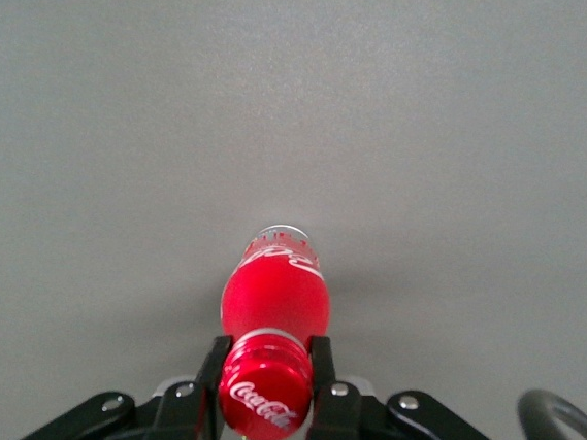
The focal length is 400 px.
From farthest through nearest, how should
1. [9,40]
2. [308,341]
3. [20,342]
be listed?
[20,342] > [9,40] > [308,341]

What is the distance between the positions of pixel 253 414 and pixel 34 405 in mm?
285

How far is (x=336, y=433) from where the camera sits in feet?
0.282

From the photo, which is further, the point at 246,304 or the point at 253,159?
the point at 253,159

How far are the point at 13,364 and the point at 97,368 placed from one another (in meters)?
0.063

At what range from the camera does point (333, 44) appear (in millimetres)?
279

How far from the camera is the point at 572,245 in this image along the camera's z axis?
296 mm

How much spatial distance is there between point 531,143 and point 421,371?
0.189 m

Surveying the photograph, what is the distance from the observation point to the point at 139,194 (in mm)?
286

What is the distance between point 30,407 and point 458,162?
1.220 feet

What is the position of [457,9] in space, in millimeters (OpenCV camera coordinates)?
(115, -148, 277)

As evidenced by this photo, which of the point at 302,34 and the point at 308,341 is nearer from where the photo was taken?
the point at 308,341

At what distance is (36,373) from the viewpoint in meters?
0.298

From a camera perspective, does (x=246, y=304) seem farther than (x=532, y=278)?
No

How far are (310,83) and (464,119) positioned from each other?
0.114m

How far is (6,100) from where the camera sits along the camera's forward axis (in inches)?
10.88

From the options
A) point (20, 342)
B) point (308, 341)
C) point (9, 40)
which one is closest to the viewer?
point (308, 341)

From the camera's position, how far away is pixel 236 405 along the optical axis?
10.6cm

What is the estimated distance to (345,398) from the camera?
103mm

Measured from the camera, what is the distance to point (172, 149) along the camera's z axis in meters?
0.283

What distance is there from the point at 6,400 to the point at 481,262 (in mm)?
375

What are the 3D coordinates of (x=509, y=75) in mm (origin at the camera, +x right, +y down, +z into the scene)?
(154, -103, 283)

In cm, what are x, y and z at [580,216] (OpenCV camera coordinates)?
(21.4, -0.2, 29.4)
